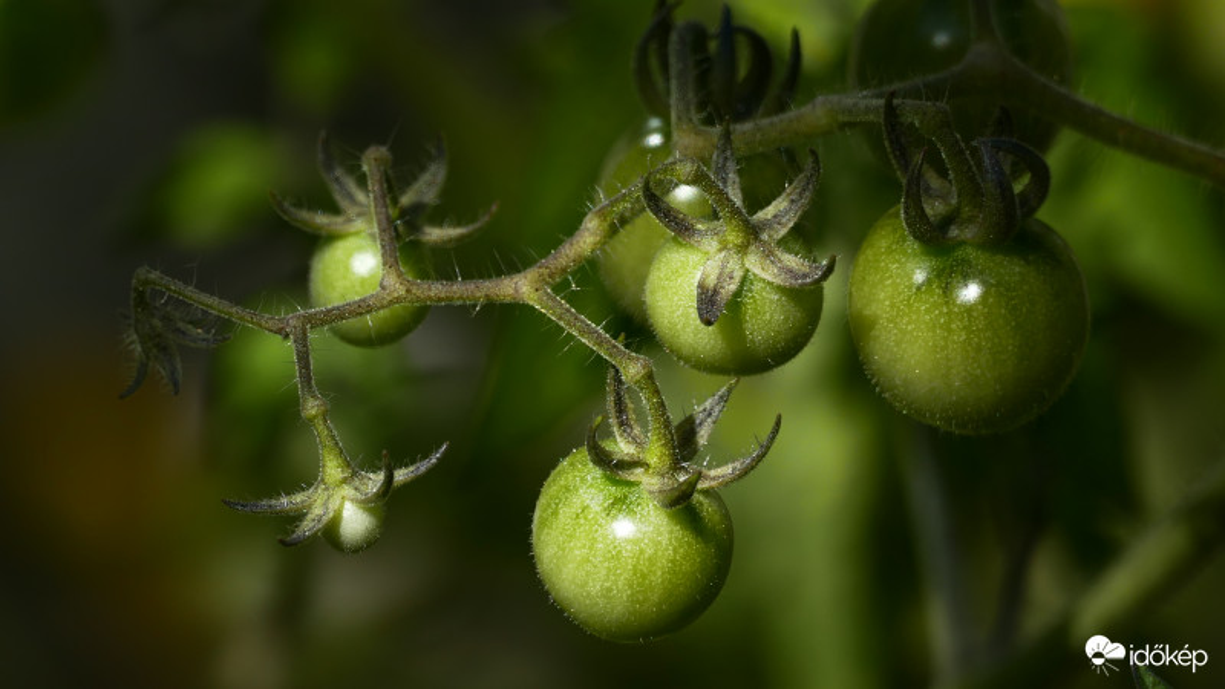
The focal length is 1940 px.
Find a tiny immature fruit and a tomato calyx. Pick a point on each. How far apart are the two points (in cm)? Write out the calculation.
Tiny immature fruit: pixel (360, 280), depth ≈ 20.2 cm
Tomato calyx: pixel (366, 199), depth ≈ 20.7 cm
Difference in the image plane ≈ 0.9 cm
Depth difference = 20.7 - 20.2 = 0.5 cm
Total distance = sqrt(difference in the image plane^2 + depth difference^2) = sqrt(0.9^2 + 0.5^2) = 1.0 cm
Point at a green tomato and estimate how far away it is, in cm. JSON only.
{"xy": [968, 325], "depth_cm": 18.0}
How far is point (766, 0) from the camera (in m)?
0.259
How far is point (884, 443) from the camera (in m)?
0.273
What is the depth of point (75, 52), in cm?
26.2
